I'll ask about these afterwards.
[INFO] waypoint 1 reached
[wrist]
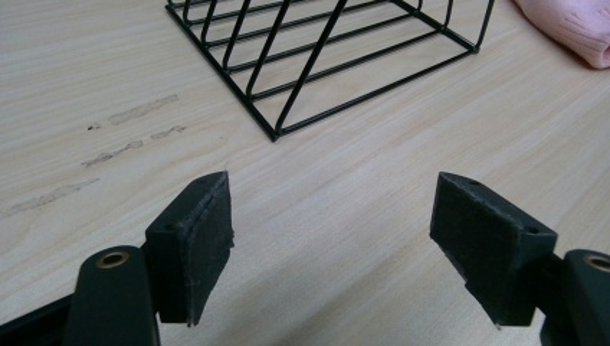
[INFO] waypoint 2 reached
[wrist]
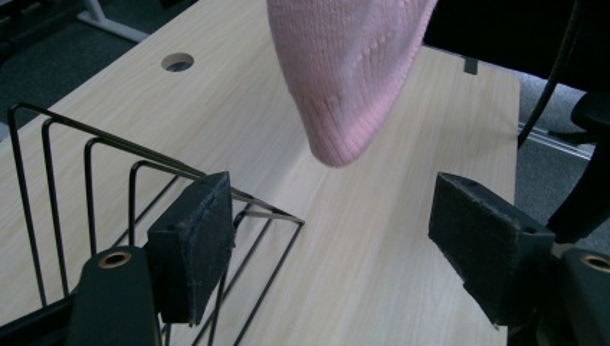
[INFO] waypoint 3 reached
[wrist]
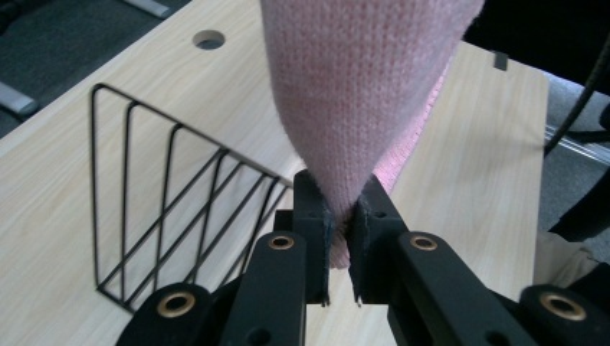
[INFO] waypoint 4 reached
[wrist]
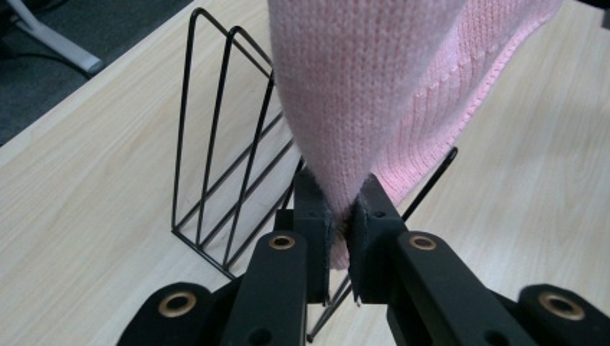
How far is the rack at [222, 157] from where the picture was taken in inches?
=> 13.2 inches
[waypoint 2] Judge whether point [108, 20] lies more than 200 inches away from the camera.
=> nope
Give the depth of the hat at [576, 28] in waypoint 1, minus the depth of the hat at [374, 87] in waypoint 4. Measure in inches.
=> 7.5 inches
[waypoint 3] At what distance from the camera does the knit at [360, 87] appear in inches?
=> 2.6 inches
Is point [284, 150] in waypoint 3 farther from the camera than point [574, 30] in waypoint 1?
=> yep
